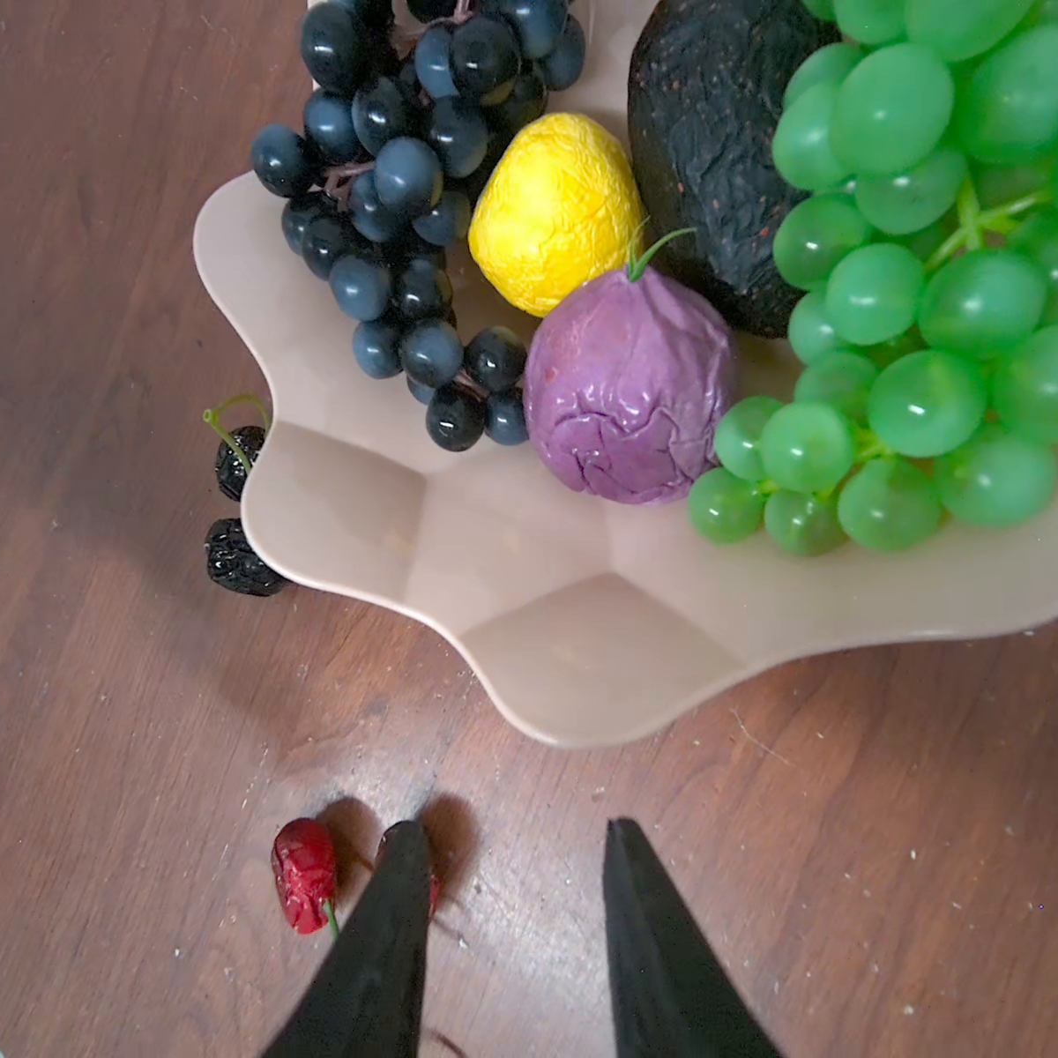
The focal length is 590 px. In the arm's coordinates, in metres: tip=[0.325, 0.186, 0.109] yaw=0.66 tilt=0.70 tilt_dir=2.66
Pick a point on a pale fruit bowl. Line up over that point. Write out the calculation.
Pale fruit bowl: pixel (601, 659)
Spot straight below the gripper: (619, 736)
Error right in the image ≈ 0.006 m, ignoring height (the point only appears left of the landing spot because of the viewpoint)
Error up in the image ≈ 0.026 m
Image right, in the arm's axes = (cos(yaw), sin(yaw)) = (cos(0.66), sin(0.66)) = (0.790, 0.613)
Image up, in the arm's axes = (-sin(yaw), cos(yaw)) = (-0.613, 0.790)
Move = error right × image right + error up × image up = 0.006 × (0.790, 0.613) + 0.026 × (-0.613, 0.790) = (-0.011, 0.024) m
New position = tip + move = (0.325, 0.186) + (-0.011, 0.024) = (0.314, 0.210) m
Distance to move = √((-0.011)² + 0.024²) = 0.026 m
Already lined up (within 0.02 m)? 0.026 ≥ 0.02, so no
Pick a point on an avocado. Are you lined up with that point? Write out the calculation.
Avocado: pixel (707, 155)
Spot straight below the gripper: (619, 736)
Error right in the image ≈ 0.036 m
Error up in the image ≈ 0.141 m
Image right, in the arm's axes = (cos(yaw), sin(yaw)) = (cos(0.66), sin(0.66)) = (0.790, 0.613)
Image up, in the arm's axes = (-sin(yaw), cos(yaw)) = (-0.613, 0.790)
Move = error right × image right + error up × image up = 0.036 × (0.790, 0.613) + 0.141 × (-0.613, 0.790) = (-0.058, 0.133) m
New position = tip + move = (0.325, 0.186) + (-0.058, 0.133) = (0.267, 0.319) m
Distance to move = √((-0.058)² + 0.133²) = 0.145 m
Lined up (within 0.02 m)? 0.145 ≥ 0.02, so no
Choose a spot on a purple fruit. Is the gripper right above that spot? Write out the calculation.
Purple fruit: pixel (628, 393)
Spot straight below the gripper: (619, 736)
Error right in the image ≈ 0.014 m
Error up in the image ≈ 0.085 m
Image right, in the arm's axes = (cos(yaw), sin(yaw)) = (cos(0.66), sin(0.66)) = (0.790, 0.613)
Image up, in the arm's axes = (-sin(yaw), cos(yaw)) = (-0.613, 0.790)
Move = error right × image right + error up × image up = 0.014 × (0.790, 0.613) + 0.085 × (-0.613, 0.790) = (-0.041, 0.076) m
New position = tip + move = (0.325, 0.186) + (-0.041, 0.076) = (0.284, 0.262) m
Distance to move = √((-0.041)² + 0.076²) = 0.086 m
Lined up (within 0.02 m)? 0.086 ≥ 0.02, so no
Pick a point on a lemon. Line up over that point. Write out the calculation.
Lemon: pixel (555, 210)
Spot straight below the gripper: (619, 736)
Error right in the image ≈ -0.004 m
Error up in the image ≈ 0.138 m
Image right, in the arm's axes = (cos(yaw), sin(yaw)) = (cos(0.66), sin(0.66)) = (0.790, 0.613)
Image up, in the arm's axes = (-sin(yaw), cos(yaw)) = (-0.613, 0.790)
Move = error right × image right + error up × image up = -0.004 × (0.790, 0.613) + 0.138 × (-0.613, 0.790) = (-0.088, 0.107) m
New position = tip + move = (0.325, 0.186) + (-0.088, 0.107) = (0.237, 0.293) m
Distance to move = √((-0.088)² + 0.107²) = 0.139 m
Already lined up (within 0.02 m)? 0.139 ≥ 0.02, so no
